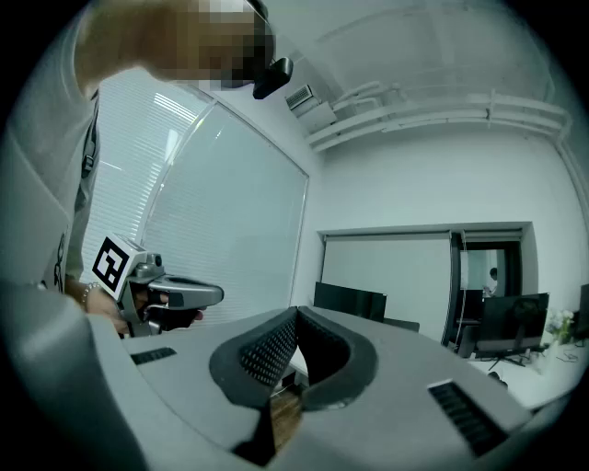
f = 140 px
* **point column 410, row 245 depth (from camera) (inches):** 44.6
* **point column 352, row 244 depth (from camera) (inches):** 60.0
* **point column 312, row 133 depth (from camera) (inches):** 67.0
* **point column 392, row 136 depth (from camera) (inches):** 54.9
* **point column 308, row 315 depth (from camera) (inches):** 3.6
